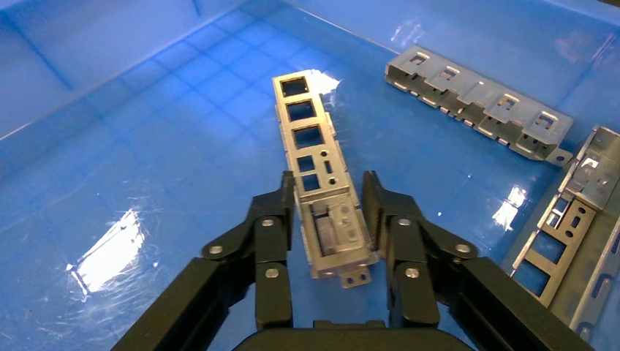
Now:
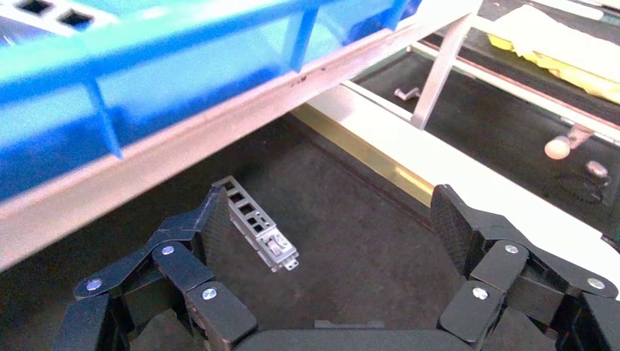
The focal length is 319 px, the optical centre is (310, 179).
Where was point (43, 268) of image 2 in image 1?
out of view
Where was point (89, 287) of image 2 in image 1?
on the gripper
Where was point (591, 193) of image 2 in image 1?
out of view
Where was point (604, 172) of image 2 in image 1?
out of view
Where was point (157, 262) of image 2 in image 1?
on the gripper
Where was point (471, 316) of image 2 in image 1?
on the gripper
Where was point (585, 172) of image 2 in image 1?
out of view
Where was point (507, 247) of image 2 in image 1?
on the gripper
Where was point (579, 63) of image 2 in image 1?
out of view
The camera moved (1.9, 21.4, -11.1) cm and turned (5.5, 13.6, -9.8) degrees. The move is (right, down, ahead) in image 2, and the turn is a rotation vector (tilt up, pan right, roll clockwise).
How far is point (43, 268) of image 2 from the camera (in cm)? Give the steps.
Same point in image 1: out of view, so can't triangulate
Estimated depth: about 29.3 cm
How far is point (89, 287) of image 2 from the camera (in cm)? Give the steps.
Same point in image 1: it moves with the camera, so can't triangulate
Estimated depth: about 9.1 cm
